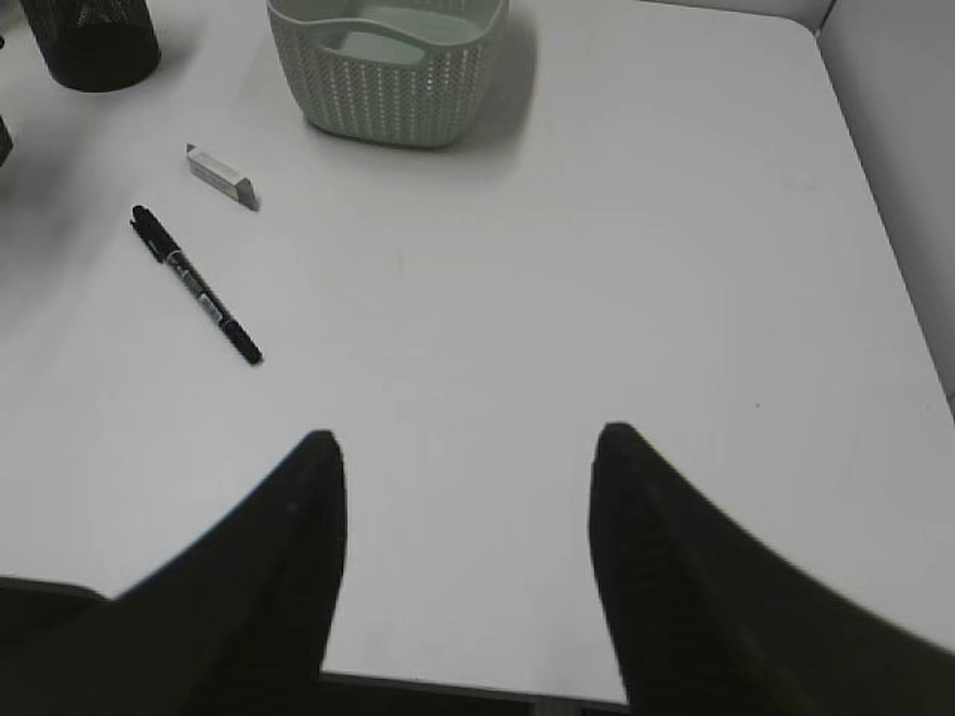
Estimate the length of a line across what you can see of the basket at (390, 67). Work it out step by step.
Physical span ≈ 13.2 cm
Opposite edges: (285, 74), (490, 74)
Span in the image = 490 - 285 = 205 px
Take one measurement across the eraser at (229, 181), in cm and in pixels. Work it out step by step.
Physical span ≈ 5.3 cm
Opposite edges: (187, 155), (257, 199)
Span in the image = √((257 - 187)² + (199 - 155)²) = 83 px
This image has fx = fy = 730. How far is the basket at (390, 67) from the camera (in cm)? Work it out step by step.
Distance = focal length × physical span / span in the image = 730 × 13.2 / 205 = 47.0 cm
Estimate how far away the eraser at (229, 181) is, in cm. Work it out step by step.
Distance = focal length × physical span / span in the image = 730 × 5.3 / 83 = 46.6 cm
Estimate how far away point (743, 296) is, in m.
0.451
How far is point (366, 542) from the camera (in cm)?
34.1
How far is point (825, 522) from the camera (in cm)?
36.6
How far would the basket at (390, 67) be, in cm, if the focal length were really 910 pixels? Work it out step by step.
Distance = focal length × physical span / span in the image = 910 × 13.2 / 205 = 58.6 cm
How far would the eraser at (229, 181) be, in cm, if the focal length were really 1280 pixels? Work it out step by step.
Distance = focal length × physical span / span in the image = 1280 × 5.3 / 83 = 81.7 cm
